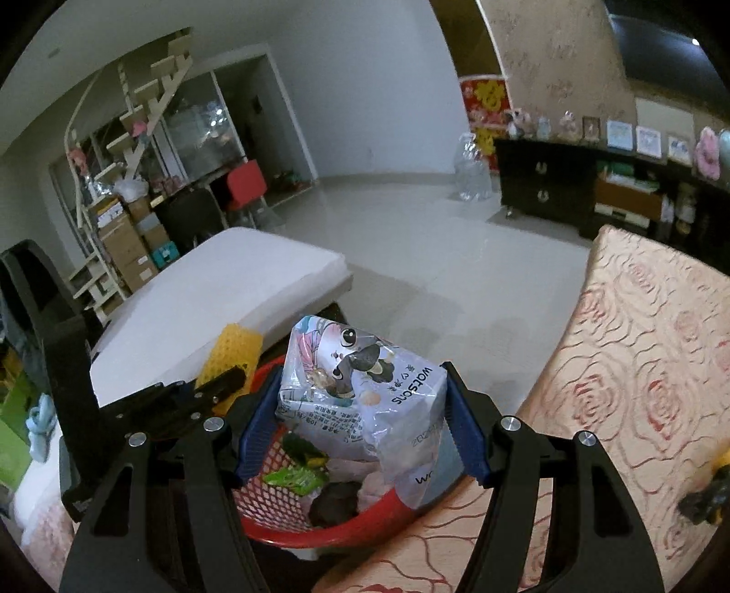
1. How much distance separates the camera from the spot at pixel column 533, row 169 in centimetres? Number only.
102.1
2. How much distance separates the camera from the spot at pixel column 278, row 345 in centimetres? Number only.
53.7
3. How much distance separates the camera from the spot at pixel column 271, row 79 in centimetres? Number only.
273.0
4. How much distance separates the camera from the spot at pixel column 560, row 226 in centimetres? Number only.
111.6
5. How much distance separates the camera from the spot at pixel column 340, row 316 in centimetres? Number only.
61.4
